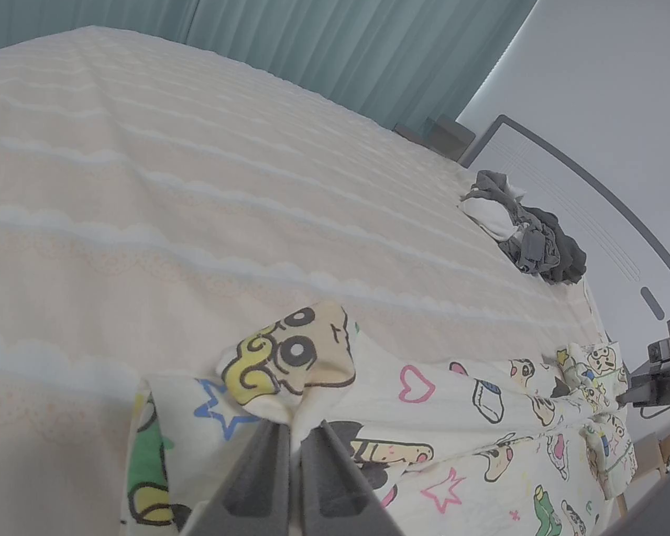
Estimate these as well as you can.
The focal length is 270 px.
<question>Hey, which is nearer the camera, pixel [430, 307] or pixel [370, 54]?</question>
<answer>pixel [430, 307]</answer>
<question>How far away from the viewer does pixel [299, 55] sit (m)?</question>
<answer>around 1.111 m</answer>
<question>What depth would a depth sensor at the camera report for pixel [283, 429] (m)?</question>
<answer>around 0.068 m</answer>
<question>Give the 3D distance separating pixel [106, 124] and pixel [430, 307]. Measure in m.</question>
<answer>around 0.345 m</answer>
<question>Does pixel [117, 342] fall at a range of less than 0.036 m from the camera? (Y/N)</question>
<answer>N</answer>
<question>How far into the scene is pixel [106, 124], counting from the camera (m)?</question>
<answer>around 0.178 m</answer>
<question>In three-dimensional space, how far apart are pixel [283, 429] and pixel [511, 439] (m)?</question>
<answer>around 0.156 m</answer>
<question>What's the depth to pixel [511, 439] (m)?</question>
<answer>around 0.138 m</answer>
